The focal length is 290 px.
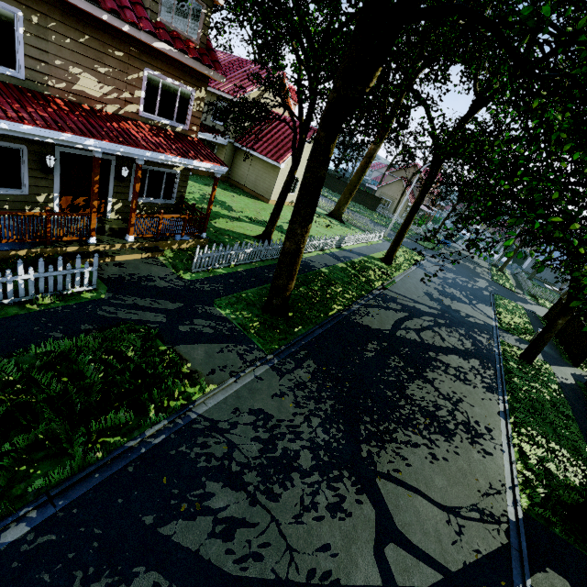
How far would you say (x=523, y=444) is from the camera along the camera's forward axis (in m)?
9.34

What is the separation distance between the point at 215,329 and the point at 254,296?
8.93 ft

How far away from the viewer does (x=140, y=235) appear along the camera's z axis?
34.0 ft

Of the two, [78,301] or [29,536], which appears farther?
[78,301]

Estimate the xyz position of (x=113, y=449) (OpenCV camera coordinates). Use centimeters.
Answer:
(-311, 270, 507)

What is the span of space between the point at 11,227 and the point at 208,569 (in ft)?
32.0

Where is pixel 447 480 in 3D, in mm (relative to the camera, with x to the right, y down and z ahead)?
(3746, 4551, 7156)

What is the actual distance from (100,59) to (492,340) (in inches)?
844

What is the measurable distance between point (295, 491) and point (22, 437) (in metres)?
4.70

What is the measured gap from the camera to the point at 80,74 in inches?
324

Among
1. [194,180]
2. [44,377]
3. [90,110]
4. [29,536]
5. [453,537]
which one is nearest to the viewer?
[29,536]

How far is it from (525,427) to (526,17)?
38.2ft

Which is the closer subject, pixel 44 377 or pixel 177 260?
pixel 44 377

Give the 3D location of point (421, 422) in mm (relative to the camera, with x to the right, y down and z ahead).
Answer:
(3753, 3780, 8609)

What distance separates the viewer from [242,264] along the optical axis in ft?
42.5

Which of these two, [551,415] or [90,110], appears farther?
[551,415]

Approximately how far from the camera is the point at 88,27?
25.7 ft

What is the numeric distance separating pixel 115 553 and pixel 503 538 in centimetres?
760

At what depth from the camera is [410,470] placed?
700 centimetres

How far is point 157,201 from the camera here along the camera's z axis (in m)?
12.2

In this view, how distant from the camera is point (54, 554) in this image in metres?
3.79

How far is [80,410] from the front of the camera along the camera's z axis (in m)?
5.35

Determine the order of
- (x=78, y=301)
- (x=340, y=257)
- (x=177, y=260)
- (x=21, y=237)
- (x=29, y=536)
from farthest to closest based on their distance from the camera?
(x=340, y=257) > (x=177, y=260) > (x=21, y=237) > (x=78, y=301) > (x=29, y=536)
